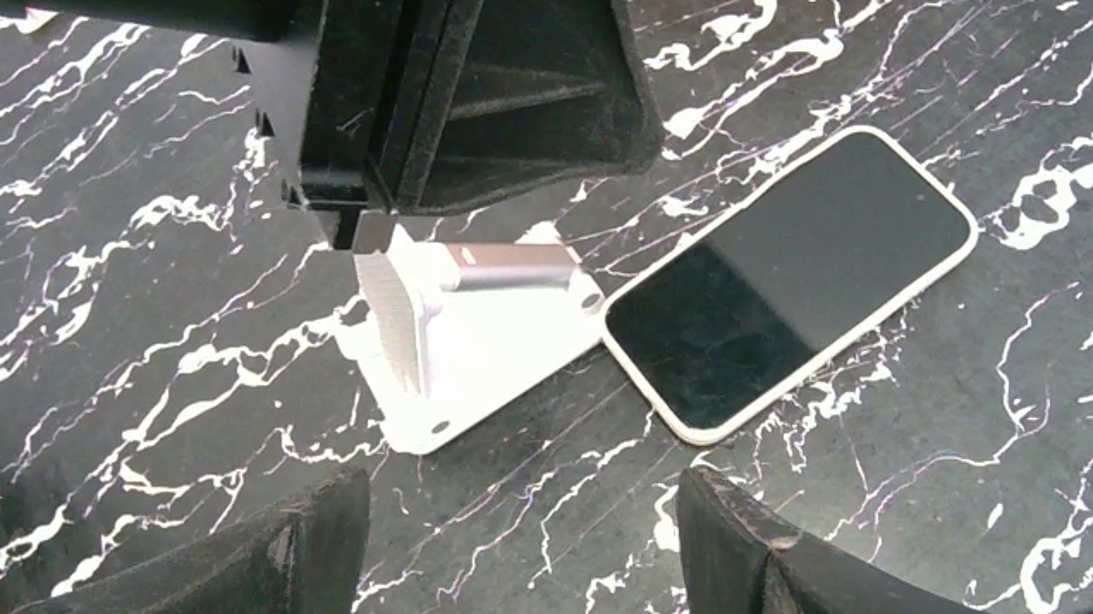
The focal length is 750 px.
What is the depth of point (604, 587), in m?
0.296
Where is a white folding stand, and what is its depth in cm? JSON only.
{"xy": [483, 308], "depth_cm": 33.9}
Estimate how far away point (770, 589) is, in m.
0.088
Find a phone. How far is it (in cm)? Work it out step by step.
Location: (786, 281)
Opposite edges: (640, 388), (931, 175)
Size in the image = sqrt((931 - 640)**2 + (388 - 175)**2) = 361 px
True size ~ 16.0 cm
Distance = focal length * true size / size in the image = 750 * 16.0 / 361 = 33.2 cm
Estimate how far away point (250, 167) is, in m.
0.416
